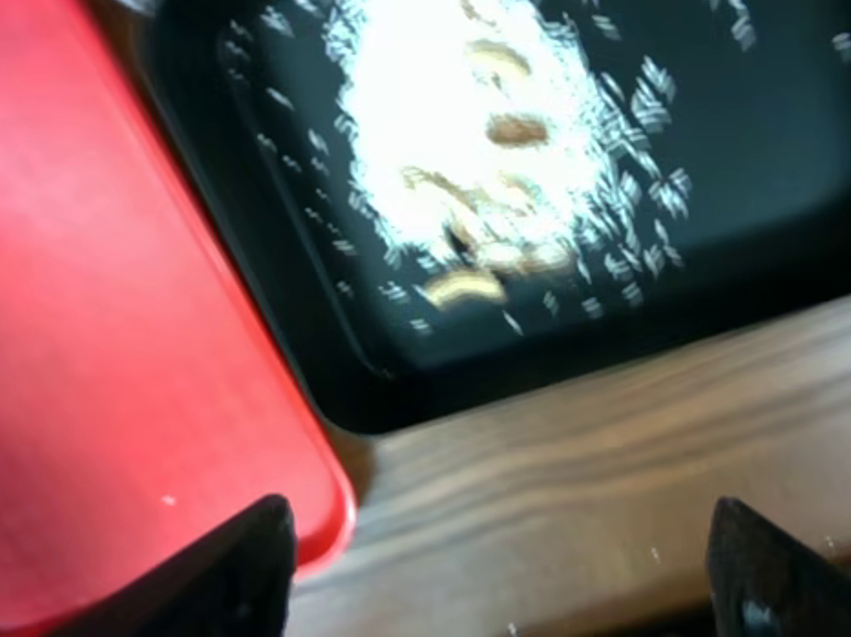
Is the black tray near <837, 146> on the gripper's right or left side?
Right.

In the approach direction, what's the distance between the fingertips and the black tray near <837, 146>? No need to be exact.
Approximately 17 centimeters.

Which way is the red tray near <117, 420> from the fingertips, left or right, and how far? No need to be exact.
Left 20 centimeters.

how much further forward from the jaw tips to the red tray near <117, 420>
No need to be exact.
Approximately 17 centimeters.

